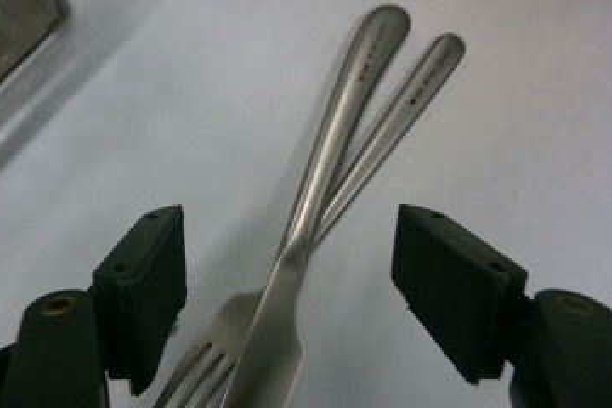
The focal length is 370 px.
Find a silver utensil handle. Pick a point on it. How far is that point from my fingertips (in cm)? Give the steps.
Where the fingertips would meet: at (291, 228), depth ≈ 11.4 cm
Silver utensil handle: at (441, 58), depth ≈ 15.0 cm
Ahead = object depth − fingertip depth = 15.0 − 11.4 = 3.6 cm
Right of the fingertips ≈ 6.5 cm
Down from the fingertips ≈ -6.7 cm
Straight-line distance = √(ahead² + right² + down²) = √(3.6² + 6.5² + (-6.7)²) = 10.0 cm
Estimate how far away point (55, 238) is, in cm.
13.8
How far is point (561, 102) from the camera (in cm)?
15.2
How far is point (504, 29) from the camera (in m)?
0.155
